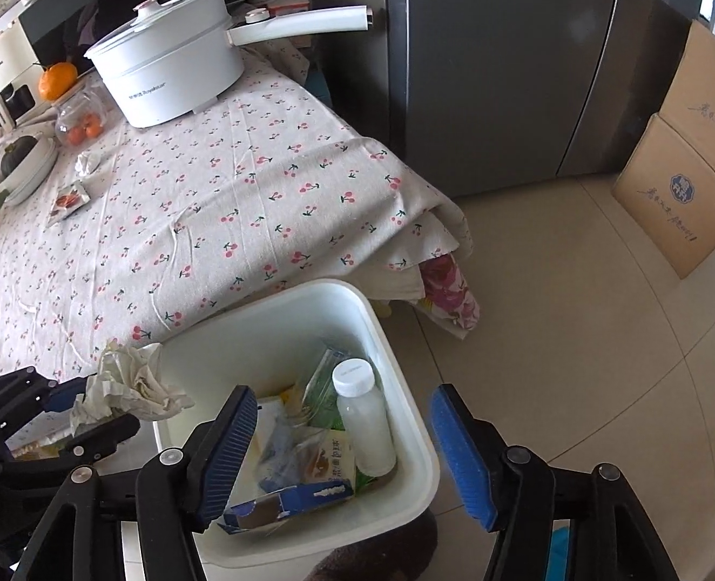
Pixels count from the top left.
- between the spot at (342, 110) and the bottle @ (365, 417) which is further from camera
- The spot at (342, 110) is farther.
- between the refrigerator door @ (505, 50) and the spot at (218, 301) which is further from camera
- The refrigerator door @ (505, 50) is farther.
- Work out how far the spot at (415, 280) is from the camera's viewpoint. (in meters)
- The spot at (415, 280) sits about 0.347 meters away.
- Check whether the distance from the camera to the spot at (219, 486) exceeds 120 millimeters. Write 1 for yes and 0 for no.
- 0
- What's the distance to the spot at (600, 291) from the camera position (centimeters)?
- Estimated at 56.3 centimeters.
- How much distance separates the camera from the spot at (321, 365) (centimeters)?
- Its depth is about 35.3 centimeters.
